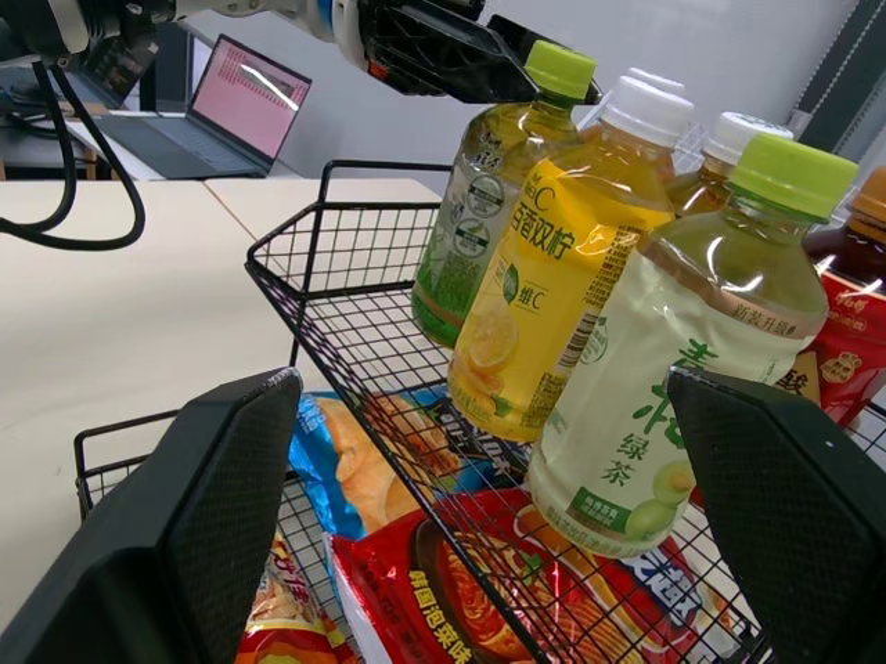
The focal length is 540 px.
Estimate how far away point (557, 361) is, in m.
0.228
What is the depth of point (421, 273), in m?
0.320
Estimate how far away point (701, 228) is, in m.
0.172
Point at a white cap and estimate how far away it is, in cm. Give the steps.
Pixel: (644, 111)
Edges: (611, 98), (686, 128)
Size in pixels = √((686 - 611)² + (128 - 98)²) = 81 px
Physical size ≈ 2.9 cm
Depth = focal length · physical size / size in pixels = 540 · 2.9 / 81 = 19.3 cm
